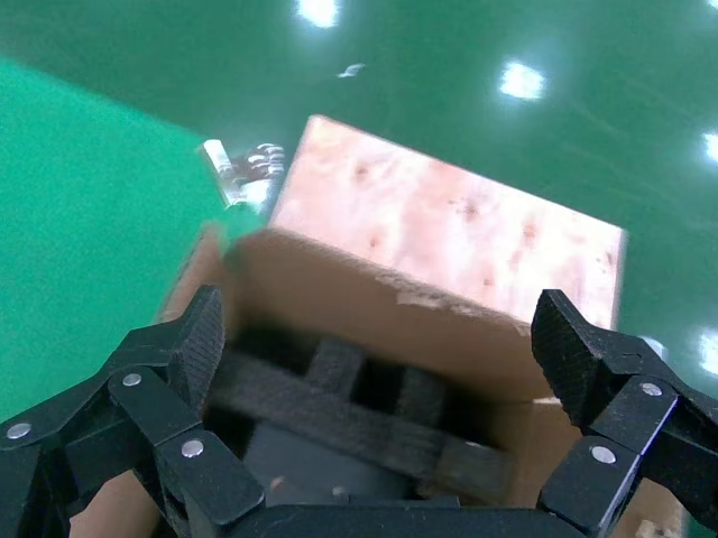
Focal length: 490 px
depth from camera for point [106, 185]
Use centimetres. Roughly 48.1 cm from the viewpoint.
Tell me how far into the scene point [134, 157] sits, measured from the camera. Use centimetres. Maybe 49.1 cm.
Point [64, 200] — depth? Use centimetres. Maybe 47.1 cm.
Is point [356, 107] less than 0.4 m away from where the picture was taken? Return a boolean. False
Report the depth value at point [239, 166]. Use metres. Close to 0.507 m.
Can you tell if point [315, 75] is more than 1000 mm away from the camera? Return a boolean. False
